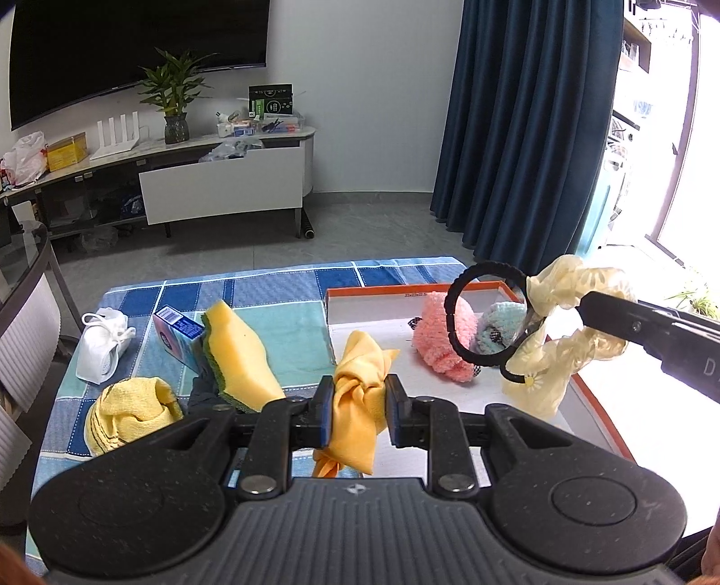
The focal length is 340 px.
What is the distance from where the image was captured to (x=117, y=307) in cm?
38.7

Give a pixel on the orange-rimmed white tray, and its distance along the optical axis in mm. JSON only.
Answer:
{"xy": [590, 405], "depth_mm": 261}

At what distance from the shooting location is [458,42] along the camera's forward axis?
1.16m

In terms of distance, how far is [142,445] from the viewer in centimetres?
6.4

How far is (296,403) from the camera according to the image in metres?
0.10

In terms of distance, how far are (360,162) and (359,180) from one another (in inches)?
4.04

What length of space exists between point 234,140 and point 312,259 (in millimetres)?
549

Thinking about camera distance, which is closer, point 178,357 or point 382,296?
point 178,357

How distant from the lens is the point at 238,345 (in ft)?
0.87

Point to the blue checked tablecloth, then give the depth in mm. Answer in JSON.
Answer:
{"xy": [279, 288], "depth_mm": 448}

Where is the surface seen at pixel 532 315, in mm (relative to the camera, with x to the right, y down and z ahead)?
(99, 4, 174)

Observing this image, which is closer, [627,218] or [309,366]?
[309,366]

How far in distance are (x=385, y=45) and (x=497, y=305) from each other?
1511 mm

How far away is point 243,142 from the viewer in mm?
1047

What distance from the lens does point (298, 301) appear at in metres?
0.43

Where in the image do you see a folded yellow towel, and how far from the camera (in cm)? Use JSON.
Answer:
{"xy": [131, 405], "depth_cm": 21.7}

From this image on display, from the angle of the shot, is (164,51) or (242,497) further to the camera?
(164,51)

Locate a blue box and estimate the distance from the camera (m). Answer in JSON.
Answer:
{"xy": [178, 333], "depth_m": 0.291}

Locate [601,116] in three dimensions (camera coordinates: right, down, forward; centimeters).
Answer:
(70.6, -55.5, 65.9)

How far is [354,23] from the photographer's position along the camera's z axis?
1122mm

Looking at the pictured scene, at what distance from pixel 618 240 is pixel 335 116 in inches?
76.62

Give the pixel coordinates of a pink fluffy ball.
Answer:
(439, 338)

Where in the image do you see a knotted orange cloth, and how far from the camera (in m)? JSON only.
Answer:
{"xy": [360, 392], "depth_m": 0.129}
